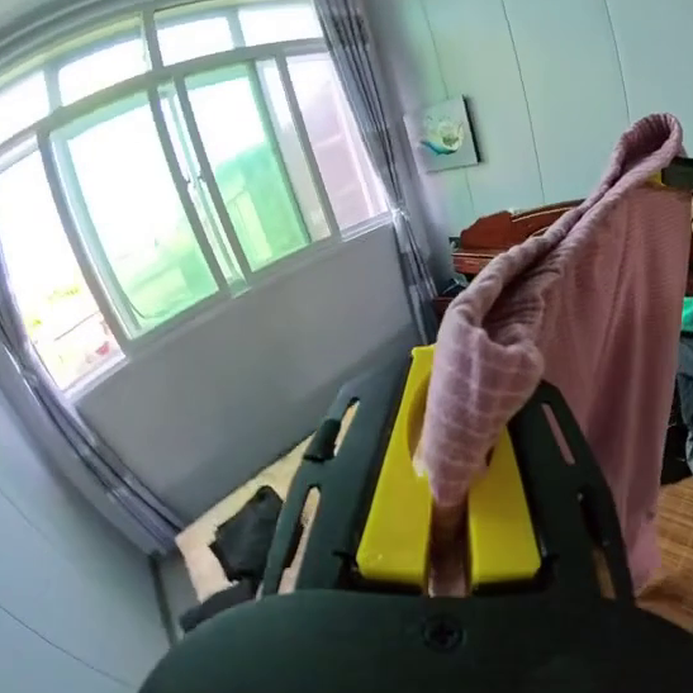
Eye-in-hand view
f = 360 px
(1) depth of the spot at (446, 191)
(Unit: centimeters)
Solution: Approximately 295.5 cm
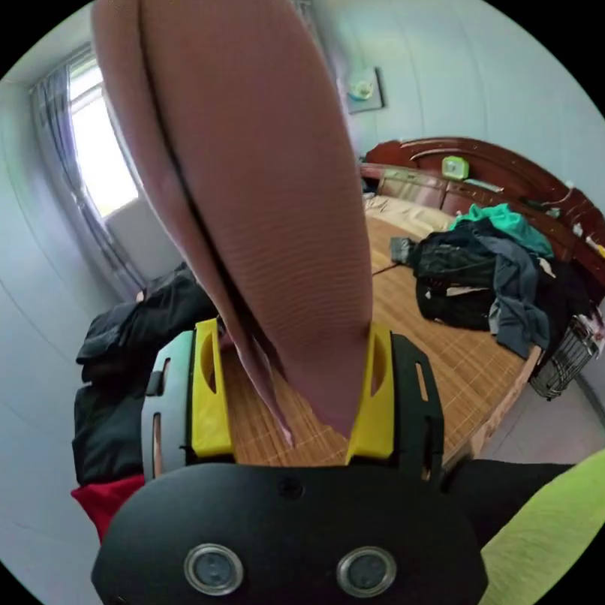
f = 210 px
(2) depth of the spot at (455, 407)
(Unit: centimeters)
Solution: Approximately 48.8 cm
